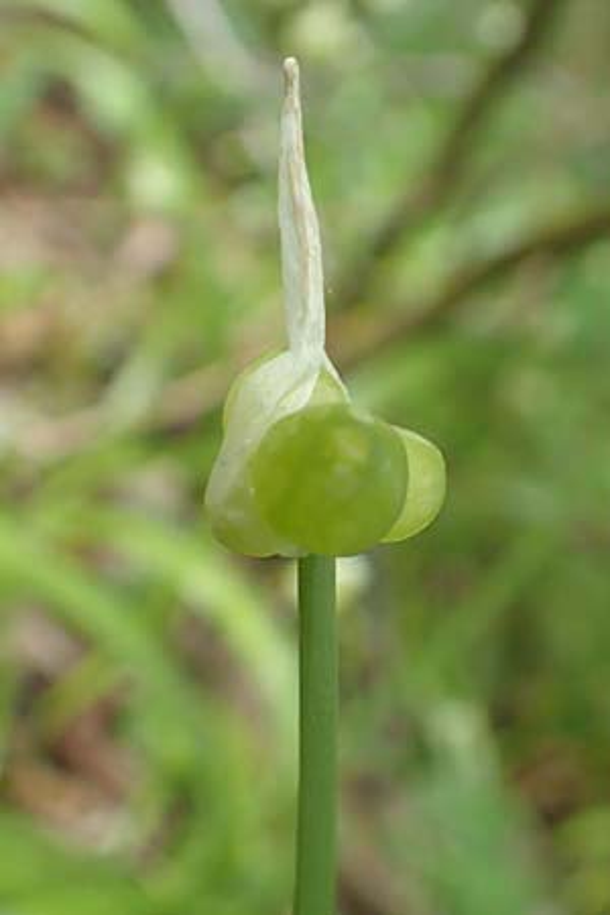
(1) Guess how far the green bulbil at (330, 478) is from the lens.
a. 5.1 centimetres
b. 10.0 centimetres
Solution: b
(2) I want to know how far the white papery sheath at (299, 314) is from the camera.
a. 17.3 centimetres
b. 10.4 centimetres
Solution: b
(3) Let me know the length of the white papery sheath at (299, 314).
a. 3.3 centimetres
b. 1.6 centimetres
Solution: b
